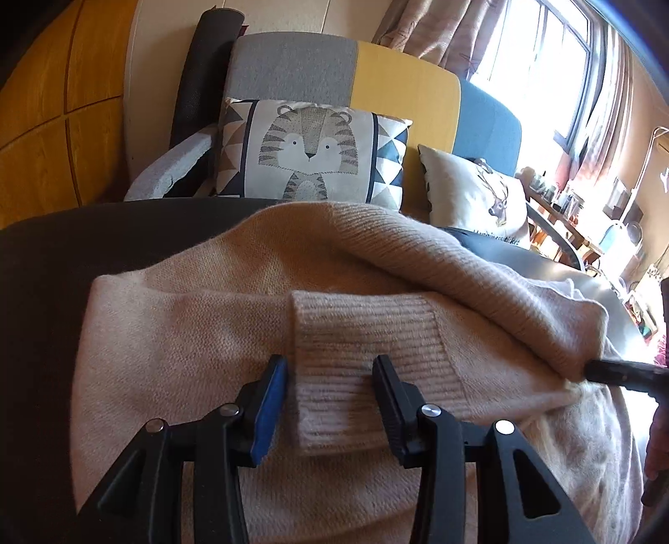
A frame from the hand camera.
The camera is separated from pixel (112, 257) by 17.3 cm.
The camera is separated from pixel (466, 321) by 14.7 cm.
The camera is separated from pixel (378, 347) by 12.8 cm.
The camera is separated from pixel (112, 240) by 18.7 cm.
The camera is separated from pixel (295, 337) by 12.7 cm.
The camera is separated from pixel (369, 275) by 17.6 cm.
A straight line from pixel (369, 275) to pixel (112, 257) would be 22.8 cm long.
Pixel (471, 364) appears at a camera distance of 12.8 cm.
